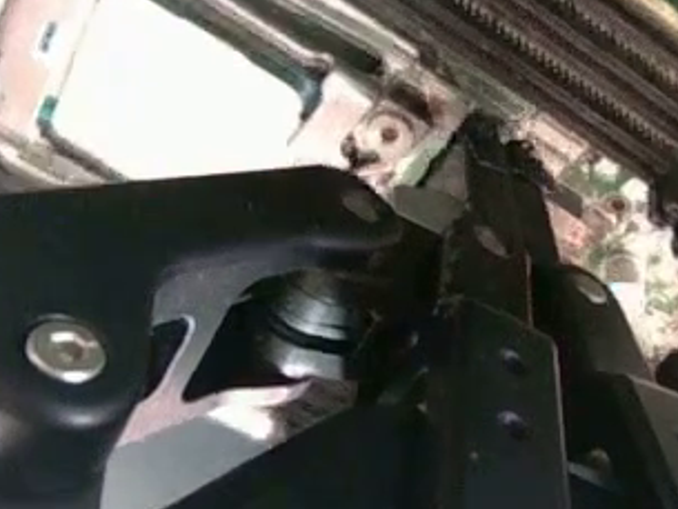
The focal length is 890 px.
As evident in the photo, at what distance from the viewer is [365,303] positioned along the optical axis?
11.5cm

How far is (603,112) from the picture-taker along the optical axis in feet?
0.48

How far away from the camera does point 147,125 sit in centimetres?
16.9

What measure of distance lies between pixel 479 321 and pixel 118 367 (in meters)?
0.04

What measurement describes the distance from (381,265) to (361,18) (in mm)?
53

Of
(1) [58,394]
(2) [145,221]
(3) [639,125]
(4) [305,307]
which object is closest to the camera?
(1) [58,394]

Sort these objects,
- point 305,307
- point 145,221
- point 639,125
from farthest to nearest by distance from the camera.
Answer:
1. point 639,125
2. point 305,307
3. point 145,221

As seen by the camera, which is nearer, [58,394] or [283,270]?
[58,394]

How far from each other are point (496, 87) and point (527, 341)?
0.230 feet

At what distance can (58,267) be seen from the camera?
3.17 inches

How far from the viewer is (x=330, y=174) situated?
0.12 metres

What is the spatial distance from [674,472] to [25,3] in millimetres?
131

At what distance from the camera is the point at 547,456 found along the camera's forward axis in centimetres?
7.8

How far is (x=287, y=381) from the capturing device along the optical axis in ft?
0.36

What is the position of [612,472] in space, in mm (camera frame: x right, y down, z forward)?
(28, 23, 90)

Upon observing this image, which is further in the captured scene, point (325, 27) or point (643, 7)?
point (325, 27)

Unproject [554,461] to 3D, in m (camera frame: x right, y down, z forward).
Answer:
(0.019, 0.019, 0.078)

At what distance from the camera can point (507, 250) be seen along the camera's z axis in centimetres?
12.6

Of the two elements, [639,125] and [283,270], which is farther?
[639,125]

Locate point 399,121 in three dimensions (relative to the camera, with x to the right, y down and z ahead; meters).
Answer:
(0.011, -0.024, 0.155)

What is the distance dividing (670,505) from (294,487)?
0.03 metres

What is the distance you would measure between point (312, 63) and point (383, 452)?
8.9cm

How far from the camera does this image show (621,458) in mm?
88
